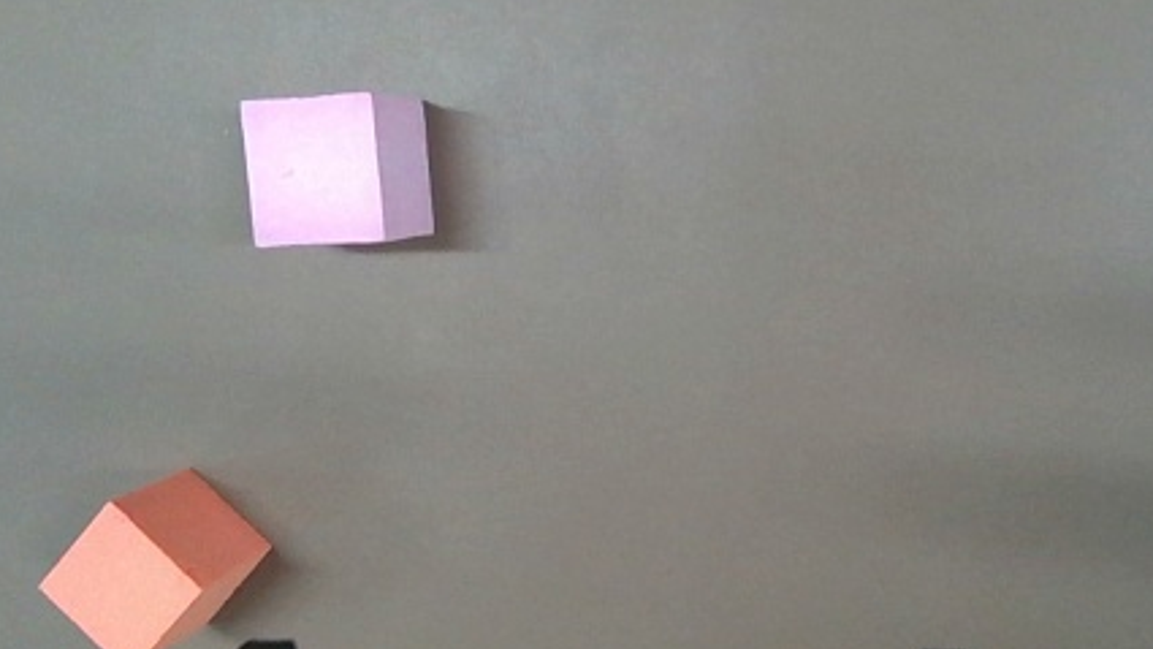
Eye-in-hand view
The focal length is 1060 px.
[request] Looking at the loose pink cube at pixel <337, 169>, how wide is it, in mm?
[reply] 80mm
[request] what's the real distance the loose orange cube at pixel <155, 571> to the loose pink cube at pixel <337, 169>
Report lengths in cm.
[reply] 20.3cm
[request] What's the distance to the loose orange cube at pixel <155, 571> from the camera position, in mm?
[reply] 474mm
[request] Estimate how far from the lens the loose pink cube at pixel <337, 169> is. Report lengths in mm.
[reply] 443mm
